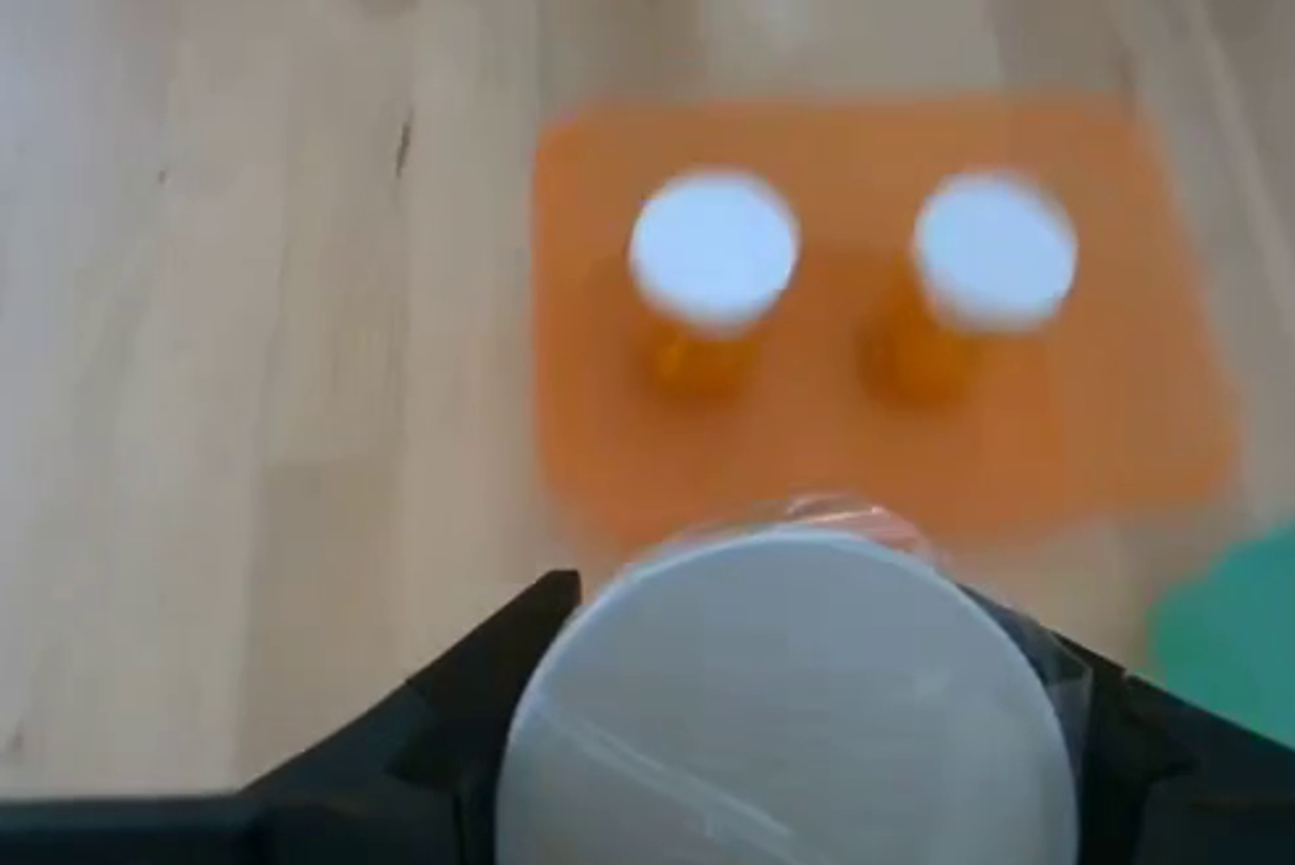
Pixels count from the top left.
Q: So between the orange bin located at (1086,432) and the white cap located at (710,253), which one is the smaller item in reality?
A: white cap
Q: in this photo, which way does the orange bin located at (1086,432) have to slide to end up at the white cap located at (710,253): right or left?
A: left
Q: To get the orange bin located at (1086,432) to the white cap located at (710,253), which way does it have to go in the frame: down or up?
A: up
